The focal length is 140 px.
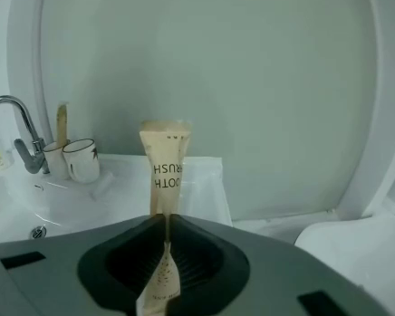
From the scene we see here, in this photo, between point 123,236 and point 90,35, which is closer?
point 123,236

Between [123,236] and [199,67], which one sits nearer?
[123,236]

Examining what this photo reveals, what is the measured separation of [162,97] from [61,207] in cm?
44.5

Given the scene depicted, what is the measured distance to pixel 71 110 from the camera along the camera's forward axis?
386 mm

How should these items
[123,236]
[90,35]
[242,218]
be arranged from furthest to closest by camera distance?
1. [242,218]
2. [90,35]
3. [123,236]

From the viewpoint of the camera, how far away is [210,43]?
0.314 m

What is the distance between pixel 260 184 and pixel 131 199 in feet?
1.526

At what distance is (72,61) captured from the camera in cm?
30.0

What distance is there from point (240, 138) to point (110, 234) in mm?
437

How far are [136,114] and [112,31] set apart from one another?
0.295 meters

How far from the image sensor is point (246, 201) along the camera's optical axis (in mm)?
568

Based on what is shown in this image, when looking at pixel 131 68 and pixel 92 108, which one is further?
pixel 92 108

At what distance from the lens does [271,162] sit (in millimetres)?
486

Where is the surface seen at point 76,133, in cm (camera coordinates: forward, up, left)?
(42.9, 9.5, 49.8)

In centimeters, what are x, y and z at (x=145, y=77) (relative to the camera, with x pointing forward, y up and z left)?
(35.3, 24.5, 15.1)

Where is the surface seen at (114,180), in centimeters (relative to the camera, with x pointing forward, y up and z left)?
(30.8, -6.2, 20.8)

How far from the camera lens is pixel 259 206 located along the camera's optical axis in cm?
58.7

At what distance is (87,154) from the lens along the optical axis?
0.238m

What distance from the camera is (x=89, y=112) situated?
395mm

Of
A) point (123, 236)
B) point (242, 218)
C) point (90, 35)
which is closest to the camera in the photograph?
point (123, 236)

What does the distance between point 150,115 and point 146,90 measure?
79 mm

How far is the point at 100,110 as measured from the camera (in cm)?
39.5

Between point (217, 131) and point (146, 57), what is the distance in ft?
1.041
